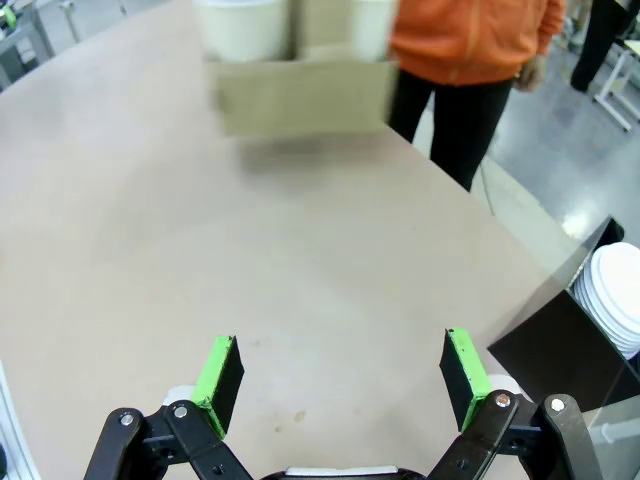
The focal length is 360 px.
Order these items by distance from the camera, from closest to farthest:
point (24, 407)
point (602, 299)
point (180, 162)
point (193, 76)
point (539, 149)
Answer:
point (602, 299), point (24, 407), point (180, 162), point (193, 76), point (539, 149)

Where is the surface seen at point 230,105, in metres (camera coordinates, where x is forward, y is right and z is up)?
(0.346, -0.092, 0.145)

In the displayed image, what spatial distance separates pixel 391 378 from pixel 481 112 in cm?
58.9

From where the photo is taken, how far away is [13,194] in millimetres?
433

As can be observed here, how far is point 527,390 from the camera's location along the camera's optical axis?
302mm

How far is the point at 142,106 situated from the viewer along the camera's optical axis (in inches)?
20.46

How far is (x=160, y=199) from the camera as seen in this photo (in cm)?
42.0

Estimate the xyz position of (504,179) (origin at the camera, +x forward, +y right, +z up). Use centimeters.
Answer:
(160.4, 89.8, 33.0)

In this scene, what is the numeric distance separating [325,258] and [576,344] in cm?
25.4

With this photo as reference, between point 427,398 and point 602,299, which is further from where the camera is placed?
point 427,398

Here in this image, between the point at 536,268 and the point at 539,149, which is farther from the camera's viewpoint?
the point at 539,149

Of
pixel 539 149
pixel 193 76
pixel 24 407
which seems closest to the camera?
pixel 24 407

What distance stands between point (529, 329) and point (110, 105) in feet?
2.217

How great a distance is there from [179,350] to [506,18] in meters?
0.612

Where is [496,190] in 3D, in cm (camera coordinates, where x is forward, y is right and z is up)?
(156.3, 82.6, 26.6)

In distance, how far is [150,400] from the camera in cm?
30.0

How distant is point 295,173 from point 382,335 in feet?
0.725

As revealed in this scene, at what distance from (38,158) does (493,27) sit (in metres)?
0.758

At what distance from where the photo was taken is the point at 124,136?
18.98 inches

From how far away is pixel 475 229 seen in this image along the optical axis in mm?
400

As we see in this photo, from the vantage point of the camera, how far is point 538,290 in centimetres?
34.8

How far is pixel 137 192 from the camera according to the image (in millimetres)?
426

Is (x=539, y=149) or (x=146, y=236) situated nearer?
(x=146, y=236)
